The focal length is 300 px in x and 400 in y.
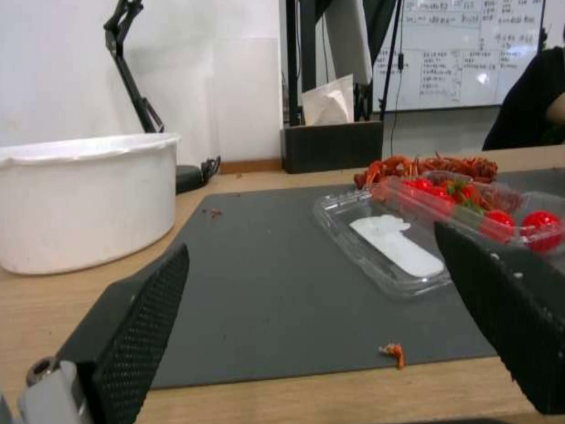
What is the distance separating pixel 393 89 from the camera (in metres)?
2.448

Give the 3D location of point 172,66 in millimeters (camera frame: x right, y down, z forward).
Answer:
(-266, -264, 716)

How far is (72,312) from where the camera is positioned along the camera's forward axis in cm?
24.7

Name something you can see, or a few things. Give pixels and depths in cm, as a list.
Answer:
- mat (267, 280): 26.4 cm

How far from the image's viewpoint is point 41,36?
2.250 ft

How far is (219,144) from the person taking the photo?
0.729 metres

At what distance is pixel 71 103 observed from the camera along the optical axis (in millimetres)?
715

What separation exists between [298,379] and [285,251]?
0.147 metres

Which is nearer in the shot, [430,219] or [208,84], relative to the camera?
[430,219]

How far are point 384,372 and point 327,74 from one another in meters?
2.235

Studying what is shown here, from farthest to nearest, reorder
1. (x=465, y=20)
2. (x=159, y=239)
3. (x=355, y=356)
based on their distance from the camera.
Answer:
(x=465, y=20), (x=159, y=239), (x=355, y=356)

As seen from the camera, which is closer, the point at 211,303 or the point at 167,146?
the point at 211,303

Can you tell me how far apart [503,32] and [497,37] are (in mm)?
50

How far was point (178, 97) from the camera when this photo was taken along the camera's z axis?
72.9 centimetres

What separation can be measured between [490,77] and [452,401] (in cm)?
300.1

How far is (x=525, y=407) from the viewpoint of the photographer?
5.71 inches

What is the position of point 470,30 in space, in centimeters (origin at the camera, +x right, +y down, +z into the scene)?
(151.7, -110.0, 237.8)

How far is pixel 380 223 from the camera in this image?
34.6cm
